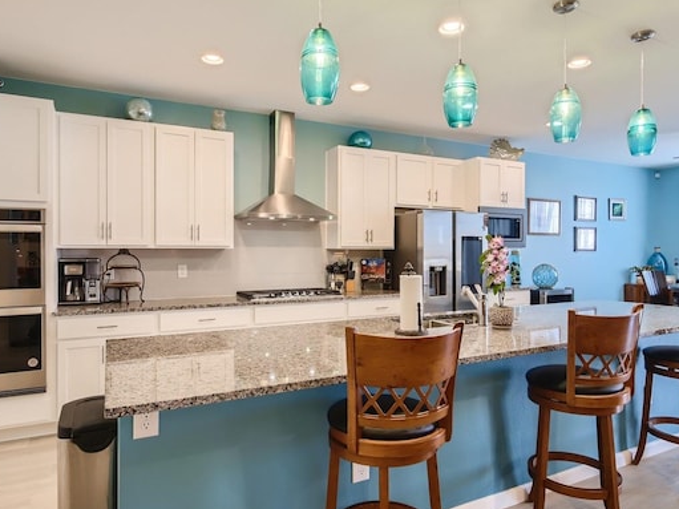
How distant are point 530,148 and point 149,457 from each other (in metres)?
5.76

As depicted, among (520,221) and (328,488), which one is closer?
(328,488)

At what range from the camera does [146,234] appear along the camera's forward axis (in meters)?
3.80

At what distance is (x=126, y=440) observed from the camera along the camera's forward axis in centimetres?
151

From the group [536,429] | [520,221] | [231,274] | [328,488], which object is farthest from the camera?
[520,221]

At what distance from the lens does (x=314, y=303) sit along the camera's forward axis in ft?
13.4

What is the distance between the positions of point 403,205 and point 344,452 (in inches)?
140

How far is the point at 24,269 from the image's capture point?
127 inches

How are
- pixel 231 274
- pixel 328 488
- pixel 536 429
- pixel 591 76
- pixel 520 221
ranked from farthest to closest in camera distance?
pixel 520 221 → pixel 231 274 → pixel 591 76 → pixel 536 429 → pixel 328 488

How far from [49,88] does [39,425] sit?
2.57 metres

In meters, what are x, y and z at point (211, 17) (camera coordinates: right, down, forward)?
(-0.72, -1.33, 2.67)

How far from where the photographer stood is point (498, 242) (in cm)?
250

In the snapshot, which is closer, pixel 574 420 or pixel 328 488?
pixel 328 488

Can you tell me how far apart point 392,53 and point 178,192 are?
2.02 m

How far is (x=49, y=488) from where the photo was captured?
8.57ft

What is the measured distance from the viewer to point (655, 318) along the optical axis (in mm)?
2768

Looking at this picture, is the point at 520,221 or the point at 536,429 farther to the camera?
the point at 520,221

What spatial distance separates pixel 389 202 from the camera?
4799 millimetres

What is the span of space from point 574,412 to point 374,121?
351cm

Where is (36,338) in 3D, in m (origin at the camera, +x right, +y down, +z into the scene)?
(-2.10, 0.58, 3.22)

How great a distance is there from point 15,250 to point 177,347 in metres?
1.94

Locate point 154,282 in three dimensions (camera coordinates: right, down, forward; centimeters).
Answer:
(-162, 25, 408)

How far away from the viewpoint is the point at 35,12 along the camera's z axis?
261cm
